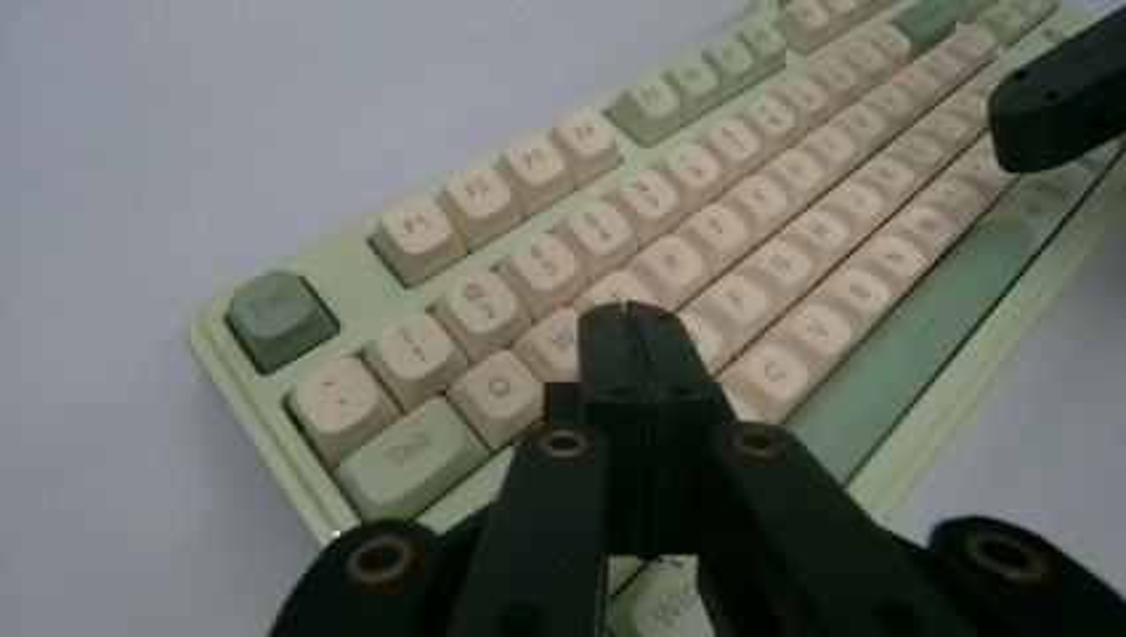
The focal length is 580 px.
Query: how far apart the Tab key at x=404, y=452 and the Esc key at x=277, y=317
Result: about 4.2 cm
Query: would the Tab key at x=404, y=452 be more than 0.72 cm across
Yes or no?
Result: yes
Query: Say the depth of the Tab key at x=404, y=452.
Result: about 11.8 cm
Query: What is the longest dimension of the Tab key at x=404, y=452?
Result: about 2.6 cm
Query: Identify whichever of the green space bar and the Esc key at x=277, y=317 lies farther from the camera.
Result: the green space bar
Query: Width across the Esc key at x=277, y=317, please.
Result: about 2.0 cm
